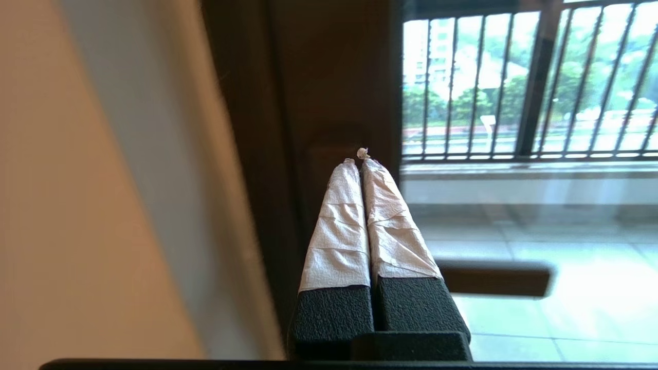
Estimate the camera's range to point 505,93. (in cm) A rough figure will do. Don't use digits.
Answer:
One hundred seventy centimetres
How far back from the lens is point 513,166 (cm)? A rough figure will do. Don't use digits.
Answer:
One hundred seventy-one centimetres
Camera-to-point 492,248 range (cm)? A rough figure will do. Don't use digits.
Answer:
One hundred sixty-two centimetres
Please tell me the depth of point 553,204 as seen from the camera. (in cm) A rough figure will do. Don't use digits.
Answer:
One hundred seventy-four centimetres
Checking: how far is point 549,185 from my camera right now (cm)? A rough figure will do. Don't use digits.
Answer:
One hundred sixty-eight centimetres
